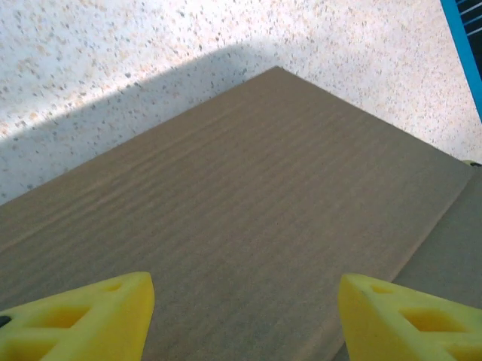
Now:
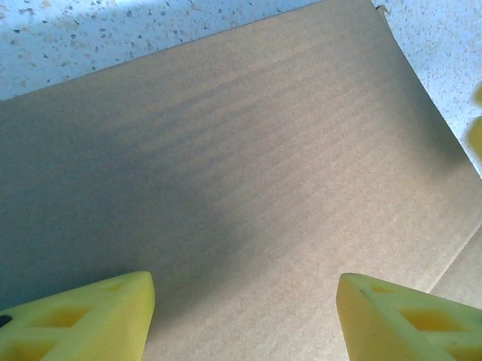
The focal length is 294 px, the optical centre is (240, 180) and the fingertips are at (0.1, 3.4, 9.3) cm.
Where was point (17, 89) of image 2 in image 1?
[21, 178]
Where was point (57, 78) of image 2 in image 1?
[47, 166]
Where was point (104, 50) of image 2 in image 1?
[78, 138]
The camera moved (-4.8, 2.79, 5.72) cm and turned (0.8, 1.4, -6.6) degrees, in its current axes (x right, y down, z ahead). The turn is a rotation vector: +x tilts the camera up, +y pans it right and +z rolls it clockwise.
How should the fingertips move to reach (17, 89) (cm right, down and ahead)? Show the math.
Match in image 1: (21, 178)
Lens distortion: small
With the camera's turn undone = (21, 178) rotated by (-0.8, -1.4, 6.6) degrees = (11, 156)
Disparity in y = 156 - 89 = 67 px
Pixels from centre = 156 - 180 = -24 px
Depth = (focal length · move down - pixels from centre · move ahead) / disparity = (294 · 2.79 - (-24) · 5.72) / 67 = (820.26 - (-137.28)) / 67 = 957.54 / 67 = 14.3 cm
Right of the camera ≈ -11.0 cm
Down from the camera ≈ -4.5 cm
Offset = (right, down, depth) - fingertips = (-11.0, -4.5, 14.3) - (0.1, 3.4, 9.3) = (-11.1, -7.9, 5.0) cm
Between the fingers? no
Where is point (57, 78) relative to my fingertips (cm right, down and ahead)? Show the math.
Match in image 1: (47, 166)
Lens distortion: small
With the camera's turn undone = (47, 166) rotated by (-0.8, -1.4, 6.6) degrees = (40, 147)
Disparity in y = 147 - 78 = 69 px
Pixels from centre = 147 - 180 = -33 px
Depth = (focal length · move down - pixels from centre · move ahead) / disparity = (294 · 2.79 - (-33) · 5.72) / 69 = (820.26 - (-188.76)) / 69 = 1009.02 / 69 = 14.6 cm
Right of the camera = (x - centre x) · depth / focal length = (57 - 240) · 14.6 / 294 = -9.1 cm
Down from the camera = (y - centre y) · depth / focal length = (78 - 180) · 14.6 / 294 = -5.1 cm
Offset = (right, down, depth) - fingertips = (-9.1, -5.1, 14.6) - (0.1, 3.4, 9.3) = (-9.2, -8.5, 5.3) cm
Between the fingers? no
